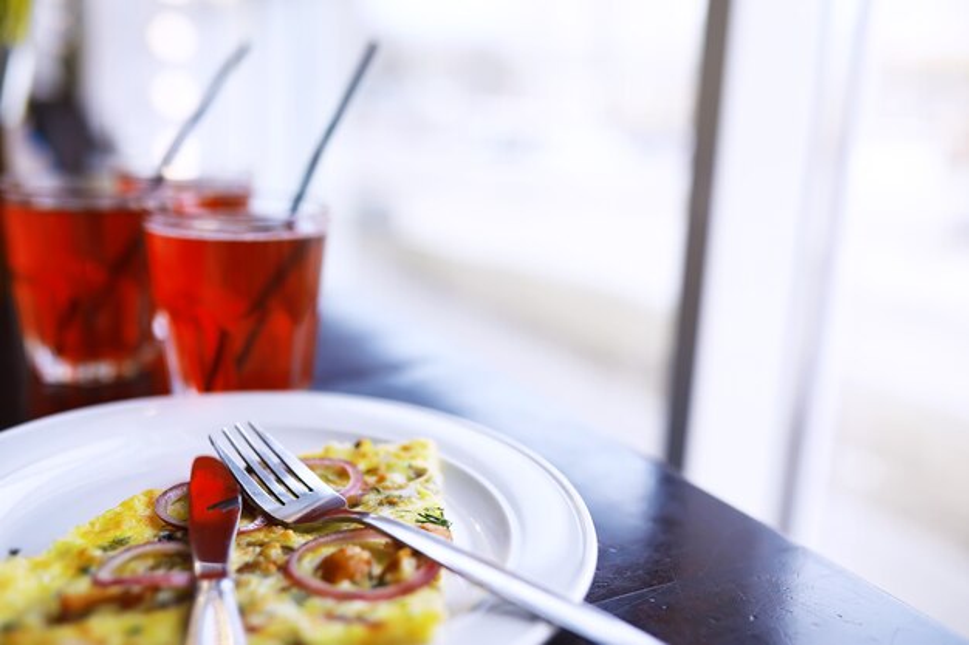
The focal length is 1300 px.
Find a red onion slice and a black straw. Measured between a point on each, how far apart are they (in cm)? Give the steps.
Red onion slice: at (356, 594), depth ≈ 43.6 cm
Black straw: at (333, 126), depth ≈ 60.3 cm
Gap in the image plane ≈ 18.4 cm
Depth gap = 60.3 − 43.6 = 16.7 cm
Distance = √(gap in the image plane² + depth gap²) = √(18.4² + 16.7²) = 24.8 cm
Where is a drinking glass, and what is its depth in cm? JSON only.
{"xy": [237, 296], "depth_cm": 62.6}
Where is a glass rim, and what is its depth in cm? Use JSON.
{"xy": [239, 223], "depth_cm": 61.8}
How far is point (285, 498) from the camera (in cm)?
48.7
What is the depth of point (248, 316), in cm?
63.1
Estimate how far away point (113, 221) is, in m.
0.670
